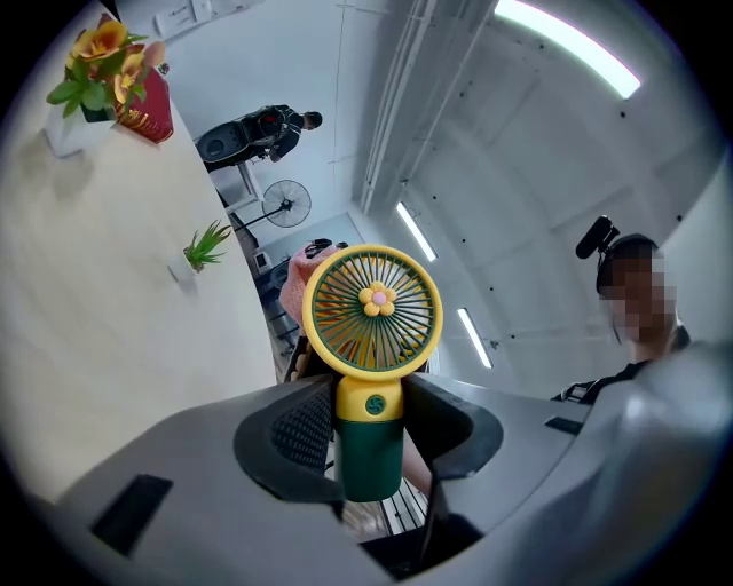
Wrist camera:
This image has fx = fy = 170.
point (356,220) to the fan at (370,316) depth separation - 4.2 m.
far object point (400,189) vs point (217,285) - Point (400,189).
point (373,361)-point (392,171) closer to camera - Point (373,361).
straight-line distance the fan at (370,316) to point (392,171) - 4.3 m.
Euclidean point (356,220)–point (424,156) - 2.2 m.
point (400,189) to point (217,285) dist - 4.1 m.
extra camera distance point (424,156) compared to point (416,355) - 2.8 m.
